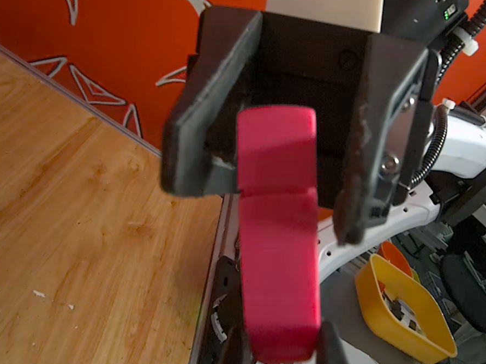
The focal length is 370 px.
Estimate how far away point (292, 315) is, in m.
0.081
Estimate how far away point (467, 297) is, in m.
1.633
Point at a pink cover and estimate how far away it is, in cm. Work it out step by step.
Pixel: (286, 314)
Edge pixels: (240, 236), (316, 234)
Span in the image = sqrt((316 - 240)^2 + (236 - 234)^2) = 76 px
Real span: about 1.7 cm
Depth = focal length * real span / span in the image = 370 * 1.7 / 76 = 8.3 cm
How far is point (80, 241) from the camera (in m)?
0.444
